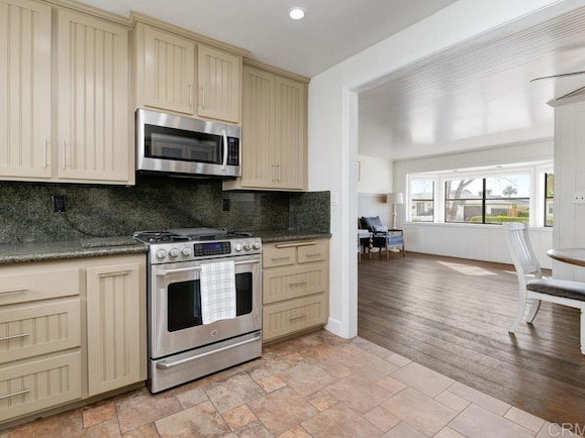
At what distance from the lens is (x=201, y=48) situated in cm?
234

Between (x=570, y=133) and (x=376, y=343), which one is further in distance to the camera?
(x=570, y=133)

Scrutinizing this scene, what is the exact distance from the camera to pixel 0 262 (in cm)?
151

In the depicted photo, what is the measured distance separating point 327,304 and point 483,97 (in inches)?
123

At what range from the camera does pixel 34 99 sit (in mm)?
1846

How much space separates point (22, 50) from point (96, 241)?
118 centimetres

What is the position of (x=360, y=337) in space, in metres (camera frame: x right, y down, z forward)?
(0.60, 1.05, 2.79)

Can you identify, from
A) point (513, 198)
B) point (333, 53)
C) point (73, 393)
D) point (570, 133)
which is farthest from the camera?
point (513, 198)

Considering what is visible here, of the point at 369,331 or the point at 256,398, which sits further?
the point at 369,331

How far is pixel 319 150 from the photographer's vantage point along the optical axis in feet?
9.80

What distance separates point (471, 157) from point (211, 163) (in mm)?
6494

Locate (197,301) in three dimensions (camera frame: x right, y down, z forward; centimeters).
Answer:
(-62, 54, 205)

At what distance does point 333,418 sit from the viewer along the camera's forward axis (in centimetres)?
172

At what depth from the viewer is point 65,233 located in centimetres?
219

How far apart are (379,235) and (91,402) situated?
642 cm

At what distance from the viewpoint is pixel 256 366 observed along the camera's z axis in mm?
2271

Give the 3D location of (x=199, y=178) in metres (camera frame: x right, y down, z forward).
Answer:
(-0.80, -0.35, 2.70)

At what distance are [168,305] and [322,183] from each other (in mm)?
1708

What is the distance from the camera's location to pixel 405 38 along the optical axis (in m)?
2.24

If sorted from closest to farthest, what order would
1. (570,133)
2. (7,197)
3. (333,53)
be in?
(7,197) < (333,53) < (570,133)

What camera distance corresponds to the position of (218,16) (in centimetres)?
209

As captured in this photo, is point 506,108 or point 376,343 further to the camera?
point 506,108

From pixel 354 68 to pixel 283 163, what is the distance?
1.01 m
